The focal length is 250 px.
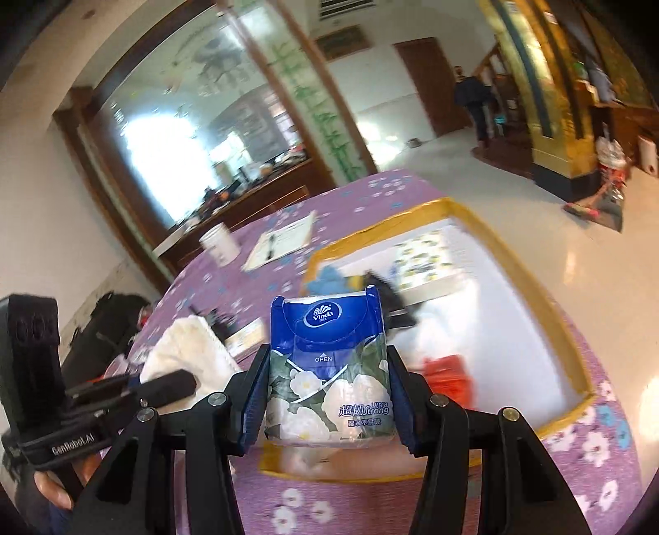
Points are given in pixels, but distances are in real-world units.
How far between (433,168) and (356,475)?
329.5 cm

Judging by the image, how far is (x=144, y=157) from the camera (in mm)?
1288

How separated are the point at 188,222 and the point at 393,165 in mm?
3141

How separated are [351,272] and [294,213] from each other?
453 mm

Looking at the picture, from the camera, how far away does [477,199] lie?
5.761 feet

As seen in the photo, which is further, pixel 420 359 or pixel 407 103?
pixel 407 103

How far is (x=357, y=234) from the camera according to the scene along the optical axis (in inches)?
14.60

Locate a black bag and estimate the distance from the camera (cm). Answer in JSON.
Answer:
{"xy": [391, 301], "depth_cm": 22.9}

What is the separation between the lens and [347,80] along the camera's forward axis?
130.62 inches

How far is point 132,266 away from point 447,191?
9.459ft

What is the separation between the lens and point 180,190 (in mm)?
1470

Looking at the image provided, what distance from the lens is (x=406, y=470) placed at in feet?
0.443

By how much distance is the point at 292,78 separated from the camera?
1.043 m

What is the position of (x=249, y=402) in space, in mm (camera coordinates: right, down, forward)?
(-26, 40, 77)

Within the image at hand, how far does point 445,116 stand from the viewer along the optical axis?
360.0 cm

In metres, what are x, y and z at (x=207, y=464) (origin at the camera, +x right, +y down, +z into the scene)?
(-0.030, 0.046, 0.047)

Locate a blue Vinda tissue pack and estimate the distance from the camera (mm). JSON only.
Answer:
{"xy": [328, 371], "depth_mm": 101}

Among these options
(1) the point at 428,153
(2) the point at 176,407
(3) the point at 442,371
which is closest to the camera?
(2) the point at 176,407

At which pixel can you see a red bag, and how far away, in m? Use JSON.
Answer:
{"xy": [449, 373], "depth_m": 0.147}

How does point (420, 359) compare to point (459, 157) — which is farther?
point (459, 157)
